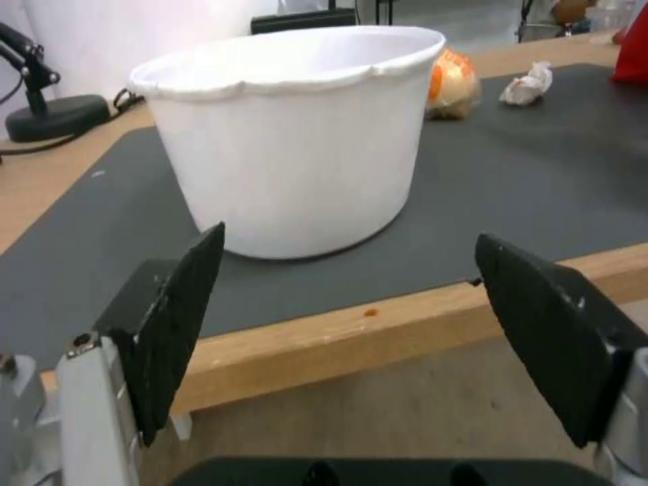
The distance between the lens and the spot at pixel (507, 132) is 15 in.
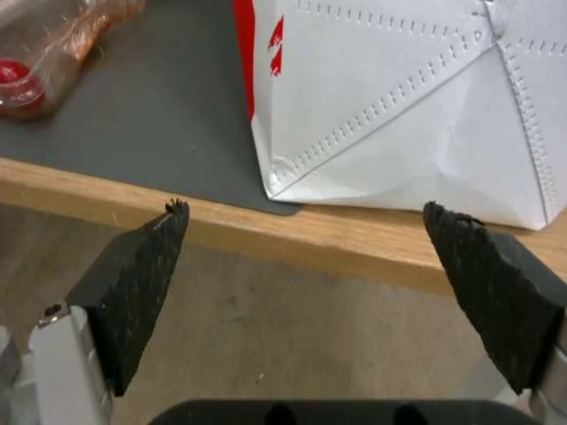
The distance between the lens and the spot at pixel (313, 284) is 42 in.
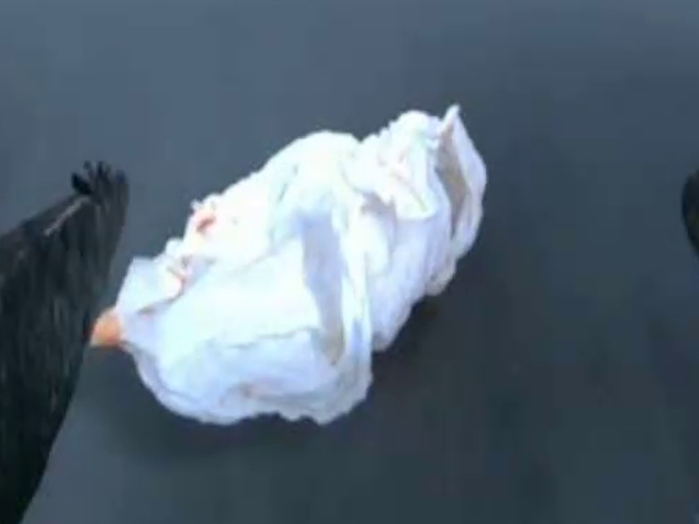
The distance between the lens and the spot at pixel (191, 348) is 4 in.
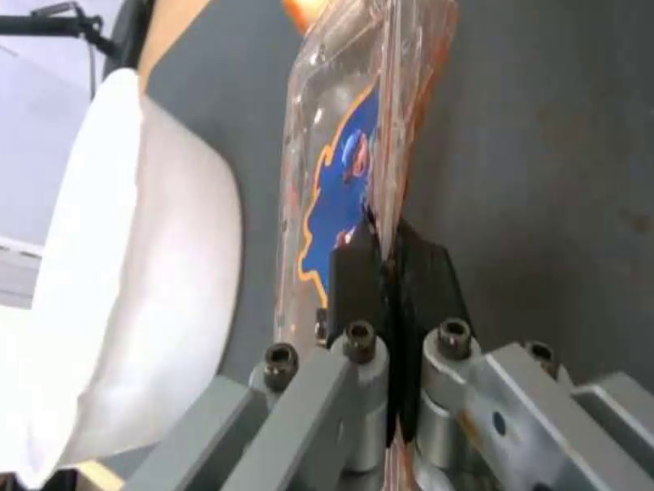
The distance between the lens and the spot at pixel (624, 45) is 5 in.
